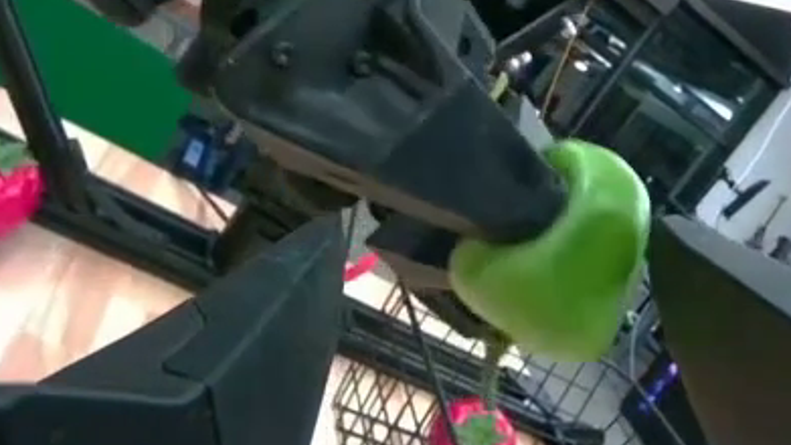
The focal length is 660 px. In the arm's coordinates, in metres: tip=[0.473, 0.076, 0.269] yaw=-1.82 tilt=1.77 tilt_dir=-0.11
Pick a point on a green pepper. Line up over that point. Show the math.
Green pepper: at (587, 255)
Spot straight below the gripper: (516, 253)
Offset right in the image ≈ 0.008 m
Offset up in the image ≈ -0.005 m
Image right, in the arm's axes = (cos(yaw), sin(yaw)) = (cos(-1.82), sin(-1.82)) = (-0.247, -0.969)
Image up, in the arm's axes = (-sin(yaw), cos(yaw)) = (0.969, -0.247)
Move = offset right × image right + offset up × image up = 0.008 × (-0.247, -0.969) + (-0.005) × (0.969, -0.247) = (-0.007, -0.007) m
New position = tip + move = (0.473, 0.076) + (-0.007, -0.007) = (0.466, 0.069) m
Distance to move = √((-0.007)² + (-0.007)²) = 0.010 m
Already lined up (within 0.02 m)? 0.010 < 0.02, so yes
